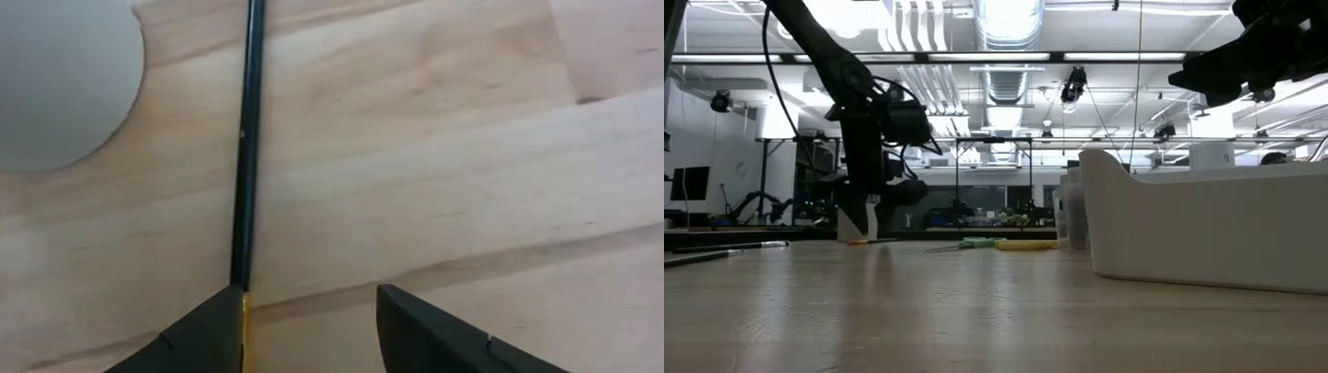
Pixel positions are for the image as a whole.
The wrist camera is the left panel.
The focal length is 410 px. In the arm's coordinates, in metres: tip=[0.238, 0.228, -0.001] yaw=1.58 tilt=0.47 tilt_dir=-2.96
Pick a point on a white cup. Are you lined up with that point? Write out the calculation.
White cup: at (4, 71)
Where the gripper would land: (312, 296)
Error right in the image ≈ -0.071 m
Error up in the image ≈ 0.054 m
Image right, in the arm's axes = (cos(yaw), sin(yaw)) = (cos(1.58), sin(1.58)) = (-0.009, 1.000)
Image up, in the arm's axes = (-sin(yaw), cos(yaw)) = (-1.000, -0.009)
Move = error right × image right + error up × image up = -0.071 × (-0.009, 1.000) + 0.054 × (-1.000, -0.009) = (-0.053, -0.071) m
Target = tip + move = (0.238, 0.228) + (-0.053, -0.071) = (0.185, 0.157) m
Distance to move = √((-0.053)² + (-0.071)²) = 0.089 m
Lined up (within 0.02 m)? 0.089 ≥ 0.02, so no
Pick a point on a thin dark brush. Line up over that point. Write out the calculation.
Thin dark brush: at (246, 147)
Where the gripper would land: (312, 296)
Error right in the image ≈ -0.021 m
Error up in the image ≈ 0.048 m
Image right, in the arm's axes = (cos(yaw), sin(yaw)) = (cos(1.58), sin(1.58)) = (-0.009, 1.000)
Image up, in the arm's axes = (-sin(yaw), cos(yaw)) = (-1.000, -0.009)
Move = error right × image right + error up × image up = -0.021 × (-0.009, 1.000) + 0.048 × (-1.000, -0.009) = (-0.048, -0.021) m
Target = tip + move = (0.238, 0.228) + (-0.048, -0.021) = (0.190, 0.207) m
Distance to move = √((-0.048)² + (-0.021)²) = 0.052 m
Already lined up (within 0.02 m)? 0.052 ≥ 0.02, so no
